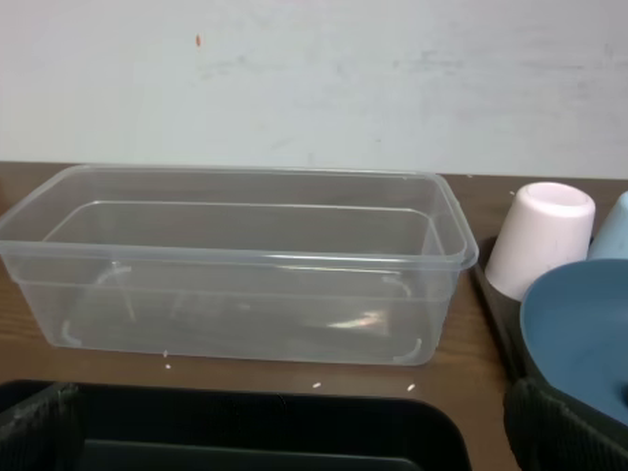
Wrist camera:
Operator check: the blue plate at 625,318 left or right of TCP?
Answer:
Right!
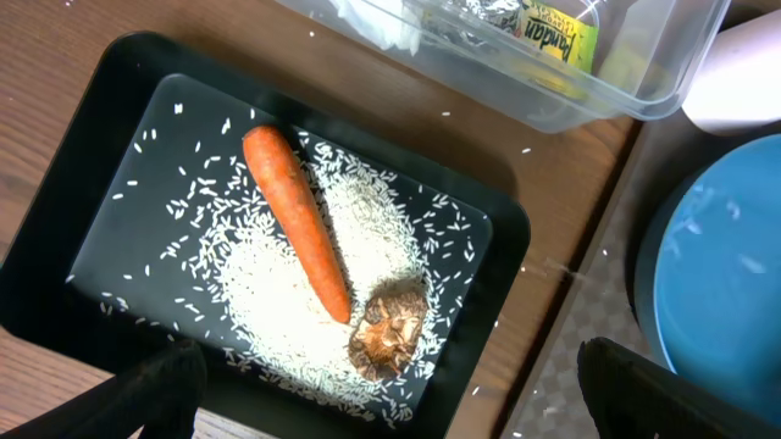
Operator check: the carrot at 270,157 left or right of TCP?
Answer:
Left!
